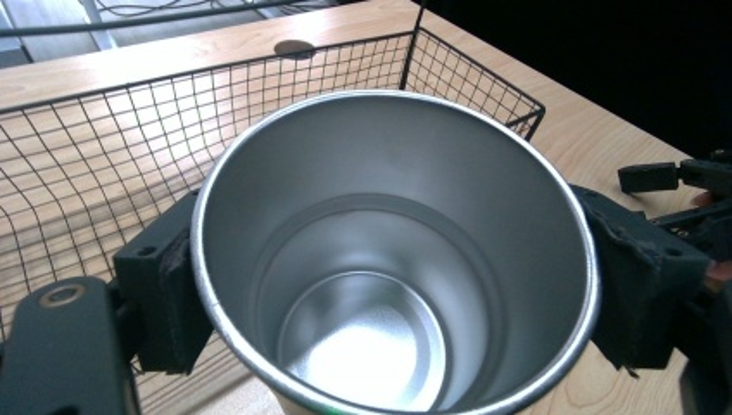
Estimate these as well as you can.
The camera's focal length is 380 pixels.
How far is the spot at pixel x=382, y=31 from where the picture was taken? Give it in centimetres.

50.6

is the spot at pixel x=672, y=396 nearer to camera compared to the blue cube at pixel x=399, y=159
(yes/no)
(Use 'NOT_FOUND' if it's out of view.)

NOT_FOUND

